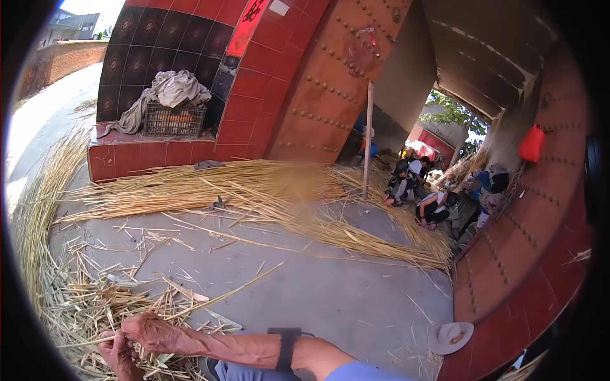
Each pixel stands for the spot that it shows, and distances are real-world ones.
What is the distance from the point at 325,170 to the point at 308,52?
1.193 metres

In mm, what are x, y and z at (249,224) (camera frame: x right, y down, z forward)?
(-314, 266, 1134)

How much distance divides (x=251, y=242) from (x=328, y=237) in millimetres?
529

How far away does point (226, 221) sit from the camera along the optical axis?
42.14 inches

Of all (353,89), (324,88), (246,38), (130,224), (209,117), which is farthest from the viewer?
(353,89)

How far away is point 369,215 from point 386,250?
478mm

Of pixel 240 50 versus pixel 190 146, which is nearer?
pixel 240 50

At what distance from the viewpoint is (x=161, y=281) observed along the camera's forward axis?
588 millimetres

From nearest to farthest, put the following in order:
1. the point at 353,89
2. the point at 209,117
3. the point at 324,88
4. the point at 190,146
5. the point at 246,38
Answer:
the point at 246,38, the point at 190,146, the point at 209,117, the point at 324,88, the point at 353,89

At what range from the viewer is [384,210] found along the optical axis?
193.9 centimetres

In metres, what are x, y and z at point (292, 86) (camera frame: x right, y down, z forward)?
(-0.077, -0.750, 1.425)

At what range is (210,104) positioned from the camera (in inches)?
50.23

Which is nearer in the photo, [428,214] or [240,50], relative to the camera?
[240,50]

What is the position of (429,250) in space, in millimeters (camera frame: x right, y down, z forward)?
(1238, 679, 1502)

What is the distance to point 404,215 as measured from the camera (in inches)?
77.41

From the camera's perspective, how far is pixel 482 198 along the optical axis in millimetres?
1395

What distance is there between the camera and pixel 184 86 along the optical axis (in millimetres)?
870

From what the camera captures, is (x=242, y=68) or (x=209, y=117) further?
(x=209, y=117)

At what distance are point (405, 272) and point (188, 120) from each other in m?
1.861

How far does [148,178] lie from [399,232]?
2.070 metres

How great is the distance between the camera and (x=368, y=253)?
126.3cm

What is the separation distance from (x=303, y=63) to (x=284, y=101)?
0.353 meters

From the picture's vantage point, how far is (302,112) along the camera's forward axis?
1.646 meters
